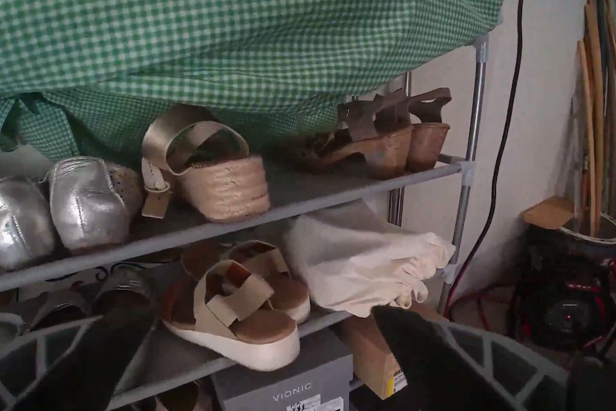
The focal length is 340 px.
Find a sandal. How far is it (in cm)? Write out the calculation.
Pixel: (231, 323)
Edge pixels: (218, 353), (254, 274)
Size in the image = sqrt((254 - 218)^2 + (353 - 274)^2) = 87 px
Real size ≈ 10.1 cm
Depth = focal length * real size / size in the image = 340 * 10.1 / 87 = 39.5 cm
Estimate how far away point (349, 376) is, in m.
0.464
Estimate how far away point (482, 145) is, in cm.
95.2
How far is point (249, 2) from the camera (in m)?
0.210
